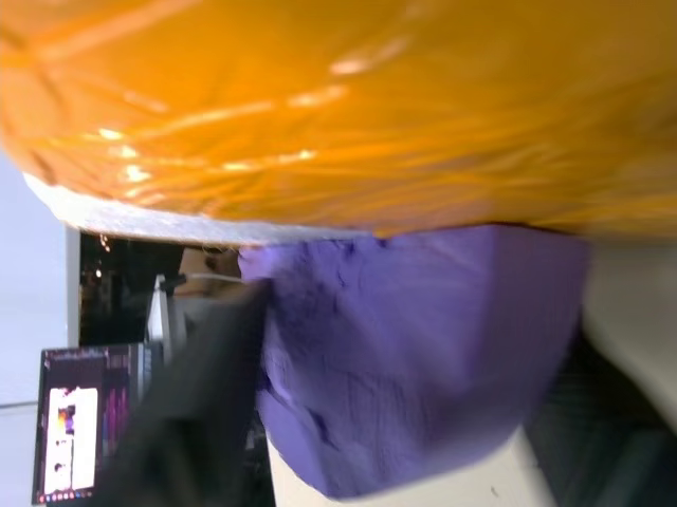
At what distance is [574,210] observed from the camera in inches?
2.53

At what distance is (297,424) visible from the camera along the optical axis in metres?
0.09

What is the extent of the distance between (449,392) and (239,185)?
4.4cm

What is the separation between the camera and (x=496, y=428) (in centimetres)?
6.9

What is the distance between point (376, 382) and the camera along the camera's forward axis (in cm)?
7.1

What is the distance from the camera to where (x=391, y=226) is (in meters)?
0.07

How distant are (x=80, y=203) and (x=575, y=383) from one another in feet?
0.30

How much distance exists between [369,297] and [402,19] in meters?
0.05

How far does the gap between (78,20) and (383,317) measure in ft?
0.18

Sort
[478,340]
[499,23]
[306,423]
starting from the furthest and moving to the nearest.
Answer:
1. [306,423]
2. [478,340]
3. [499,23]

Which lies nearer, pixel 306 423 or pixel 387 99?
pixel 387 99

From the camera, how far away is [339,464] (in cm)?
7.9

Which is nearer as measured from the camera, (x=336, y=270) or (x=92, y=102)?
(x=92, y=102)

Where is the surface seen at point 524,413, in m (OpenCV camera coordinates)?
(0.032, 0.027, 0.070)

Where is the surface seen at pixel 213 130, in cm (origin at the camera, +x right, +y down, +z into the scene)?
(-1.4, -1.4, 4.7)

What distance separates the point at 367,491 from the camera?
0.07 metres

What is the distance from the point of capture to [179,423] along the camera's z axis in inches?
2.63

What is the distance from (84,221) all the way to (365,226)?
59 millimetres

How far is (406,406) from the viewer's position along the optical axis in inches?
2.63

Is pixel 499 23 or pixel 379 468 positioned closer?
pixel 499 23

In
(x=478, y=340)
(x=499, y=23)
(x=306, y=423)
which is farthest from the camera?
(x=306, y=423)

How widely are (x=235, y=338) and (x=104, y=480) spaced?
30 millimetres

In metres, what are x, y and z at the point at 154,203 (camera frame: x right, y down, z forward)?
(-0.031, -0.009, 0.071)
